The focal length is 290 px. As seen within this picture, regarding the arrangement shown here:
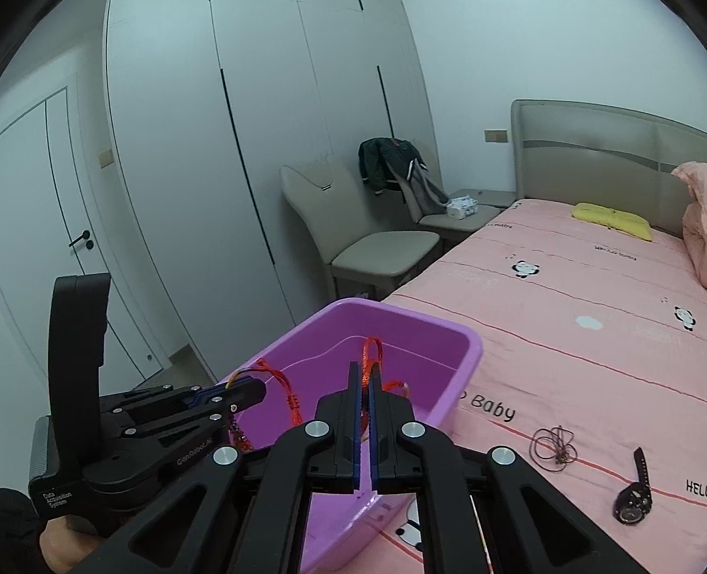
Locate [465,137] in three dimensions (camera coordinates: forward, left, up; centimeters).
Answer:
(177.6, -79.5, 110.0)

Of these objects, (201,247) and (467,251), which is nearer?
(467,251)

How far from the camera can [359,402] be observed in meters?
0.095

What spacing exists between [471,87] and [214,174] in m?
1.724

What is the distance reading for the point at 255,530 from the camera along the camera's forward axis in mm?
40

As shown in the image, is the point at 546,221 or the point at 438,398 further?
the point at 546,221

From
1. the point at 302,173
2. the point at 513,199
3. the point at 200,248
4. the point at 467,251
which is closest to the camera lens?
the point at 467,251

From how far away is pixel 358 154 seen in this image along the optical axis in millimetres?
1511

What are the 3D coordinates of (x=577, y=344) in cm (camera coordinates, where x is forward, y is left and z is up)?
(47.6, -48.6, -11.5)

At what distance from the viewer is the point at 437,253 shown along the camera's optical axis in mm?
1236

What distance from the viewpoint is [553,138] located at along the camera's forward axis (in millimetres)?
1168

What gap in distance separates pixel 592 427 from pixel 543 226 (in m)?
1.006

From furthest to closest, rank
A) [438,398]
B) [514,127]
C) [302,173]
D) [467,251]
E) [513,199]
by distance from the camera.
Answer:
[513,199]
[514,127]
[302,173]
[467,251]
[438,398]

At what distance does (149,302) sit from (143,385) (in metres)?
0.552

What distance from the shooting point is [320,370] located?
0.449 meters

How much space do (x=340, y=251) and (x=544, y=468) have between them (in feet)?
3.785

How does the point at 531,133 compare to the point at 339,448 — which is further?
the point at 531,133

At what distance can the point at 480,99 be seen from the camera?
4.992 ft

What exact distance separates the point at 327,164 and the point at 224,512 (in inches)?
55.94

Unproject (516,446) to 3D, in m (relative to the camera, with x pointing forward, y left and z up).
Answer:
(0.333, -0.246, -0.238)

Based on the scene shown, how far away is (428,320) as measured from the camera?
37.5 centimetres

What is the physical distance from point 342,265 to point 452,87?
1603mm

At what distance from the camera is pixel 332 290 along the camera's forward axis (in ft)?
4.452
